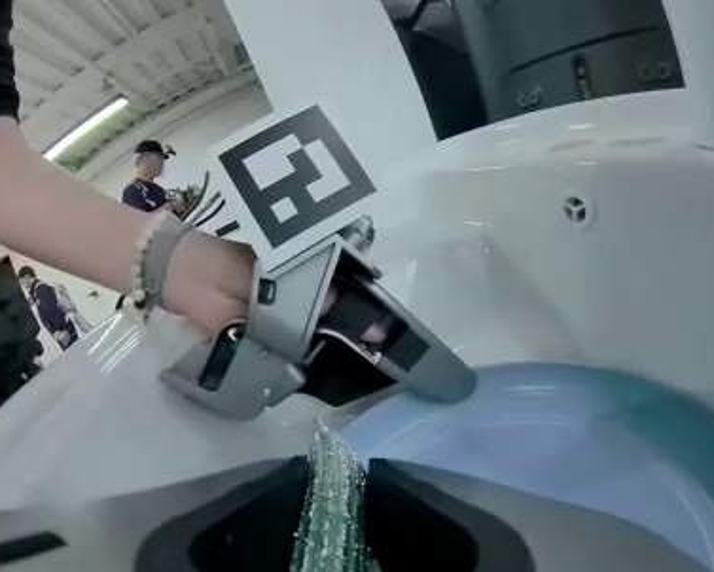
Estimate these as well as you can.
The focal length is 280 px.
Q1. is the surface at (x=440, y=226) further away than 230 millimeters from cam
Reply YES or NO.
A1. YES.

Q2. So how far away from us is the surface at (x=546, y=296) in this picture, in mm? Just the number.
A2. 206

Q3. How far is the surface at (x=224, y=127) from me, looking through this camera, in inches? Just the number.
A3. 119.5

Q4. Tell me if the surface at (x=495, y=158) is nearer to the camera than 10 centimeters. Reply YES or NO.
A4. NO.

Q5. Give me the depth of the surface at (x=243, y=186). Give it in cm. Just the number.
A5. 11.3

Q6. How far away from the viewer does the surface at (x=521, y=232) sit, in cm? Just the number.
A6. 21.6

